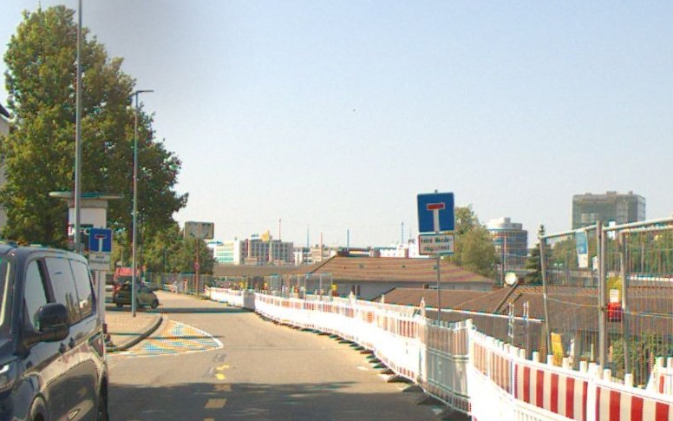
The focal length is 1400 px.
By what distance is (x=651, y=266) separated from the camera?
960 centimetres

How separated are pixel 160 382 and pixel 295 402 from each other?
210 inches

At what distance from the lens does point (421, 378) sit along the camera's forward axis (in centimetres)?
2058

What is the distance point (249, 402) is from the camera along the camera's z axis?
1910 cm

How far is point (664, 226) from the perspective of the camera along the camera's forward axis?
9.35m

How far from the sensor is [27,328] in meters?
9.74

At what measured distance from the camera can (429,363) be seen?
19084 mm

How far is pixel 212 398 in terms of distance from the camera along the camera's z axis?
64.7 feet

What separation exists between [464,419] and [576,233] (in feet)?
17.5

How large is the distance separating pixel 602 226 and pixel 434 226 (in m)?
11.9

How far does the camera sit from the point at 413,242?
886 inches

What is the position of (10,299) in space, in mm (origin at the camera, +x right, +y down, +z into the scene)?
(-2591, 676, 11221)

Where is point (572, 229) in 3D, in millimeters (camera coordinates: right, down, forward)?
(2032, 158, 11998)

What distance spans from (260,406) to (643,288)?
9.29 metres

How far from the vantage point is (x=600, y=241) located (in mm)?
10777

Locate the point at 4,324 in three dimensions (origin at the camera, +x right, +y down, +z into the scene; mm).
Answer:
(-2342, 766, 9952)
